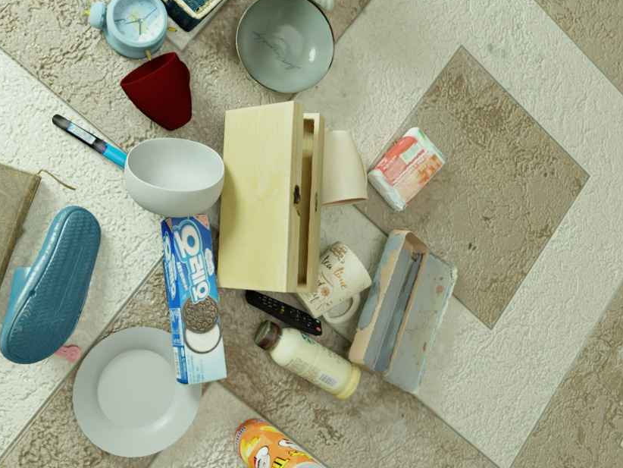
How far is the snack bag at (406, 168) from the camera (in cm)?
108.6
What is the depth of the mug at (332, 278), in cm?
102.8
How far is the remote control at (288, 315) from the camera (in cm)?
101.1
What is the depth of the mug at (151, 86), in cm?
96.1
